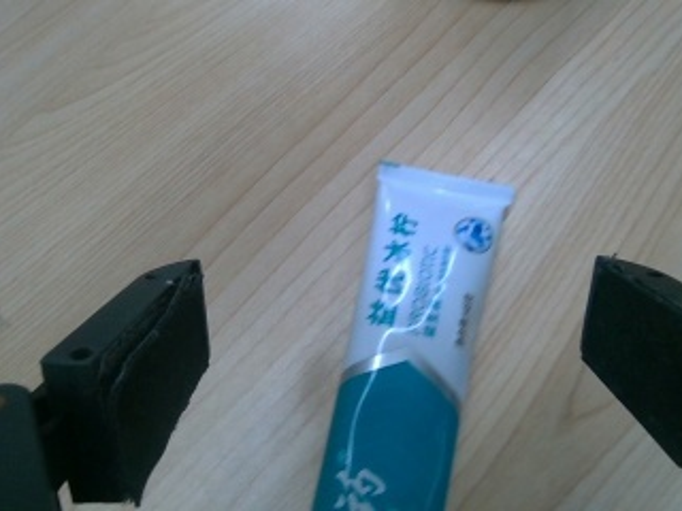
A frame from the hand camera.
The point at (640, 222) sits 15.0 cm from the camera.
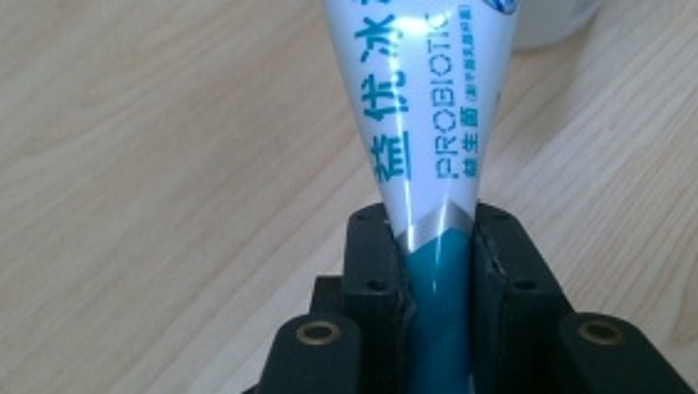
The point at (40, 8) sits 26.2 cm from the camera.
